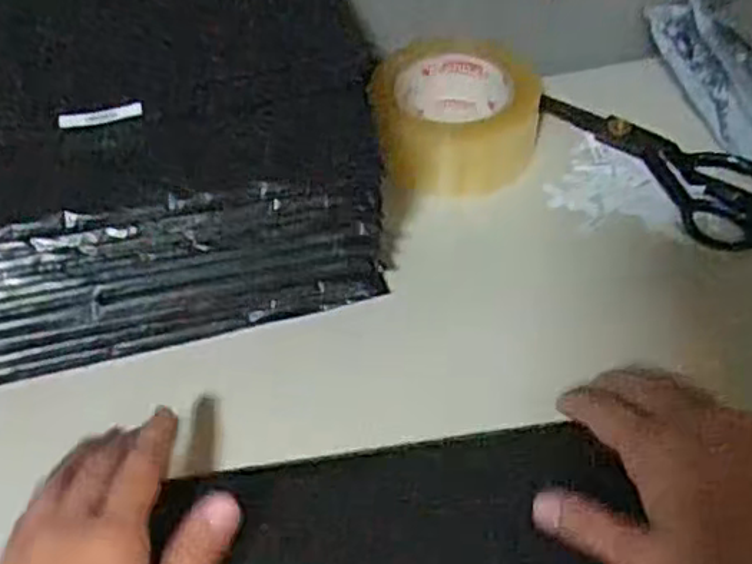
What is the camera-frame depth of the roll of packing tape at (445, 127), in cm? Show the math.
Opposite edges: (369, 94), (542, 94)
Physical size across the view ~ 12.1 cm
Apparent size = 542 - 369 = 173 px
Focal length ~ 870 px
Depth = focal length * physical size / apparent size = 870 * 12.1 / 173 = 60.8 cm
